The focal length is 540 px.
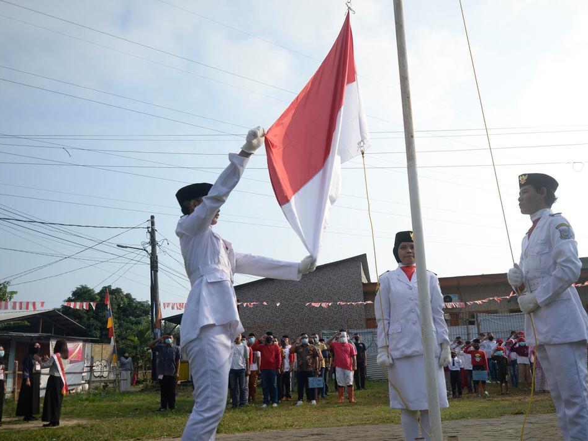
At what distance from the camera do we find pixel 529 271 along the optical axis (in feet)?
14.3

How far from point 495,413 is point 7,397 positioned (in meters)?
20.1

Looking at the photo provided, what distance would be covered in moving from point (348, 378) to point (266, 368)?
2.47 m

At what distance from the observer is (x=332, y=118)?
4.66 metres

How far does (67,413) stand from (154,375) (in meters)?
10.7

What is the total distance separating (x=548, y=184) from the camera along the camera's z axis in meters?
4.54

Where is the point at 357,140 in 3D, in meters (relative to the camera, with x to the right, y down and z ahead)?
(0.57, -0.71, 4.77)

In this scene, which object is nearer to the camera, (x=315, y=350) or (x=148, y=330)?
(x=315, y=350)

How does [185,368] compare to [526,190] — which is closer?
[526,190]

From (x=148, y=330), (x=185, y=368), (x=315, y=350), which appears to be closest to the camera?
(x=315, y=350)

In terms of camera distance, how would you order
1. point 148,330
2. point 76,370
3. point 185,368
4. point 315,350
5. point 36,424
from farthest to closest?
1. point 148,330
2. point 76,370
3. point 185,368
4. point 315,350
5. point 36,424

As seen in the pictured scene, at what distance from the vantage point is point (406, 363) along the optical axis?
15.4 feet

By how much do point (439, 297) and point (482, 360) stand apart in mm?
13079

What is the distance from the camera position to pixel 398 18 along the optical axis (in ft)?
14.4

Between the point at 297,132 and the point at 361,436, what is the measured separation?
4322mm

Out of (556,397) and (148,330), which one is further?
(148,330)

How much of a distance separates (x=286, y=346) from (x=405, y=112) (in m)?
15.9

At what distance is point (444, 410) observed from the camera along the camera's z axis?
10.6 meters

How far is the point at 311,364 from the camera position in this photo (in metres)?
16.2

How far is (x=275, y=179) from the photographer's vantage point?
14.6 feet

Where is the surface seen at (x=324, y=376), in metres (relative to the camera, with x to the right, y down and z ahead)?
(1.01, 5.15, 17.75)

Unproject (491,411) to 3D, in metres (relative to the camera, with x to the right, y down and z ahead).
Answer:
(3.73, 3.61, 9.98)

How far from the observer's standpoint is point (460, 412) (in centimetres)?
1036
